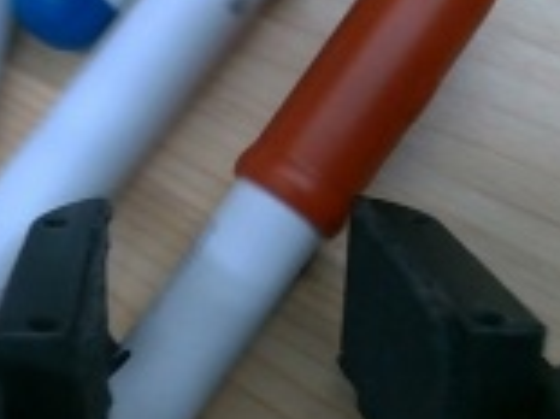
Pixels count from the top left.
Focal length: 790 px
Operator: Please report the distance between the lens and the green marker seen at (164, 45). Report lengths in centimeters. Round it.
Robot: 11 cm.
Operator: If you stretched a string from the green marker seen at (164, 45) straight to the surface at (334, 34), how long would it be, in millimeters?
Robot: 24 mm.
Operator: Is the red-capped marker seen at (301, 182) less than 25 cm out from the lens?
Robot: Yep.
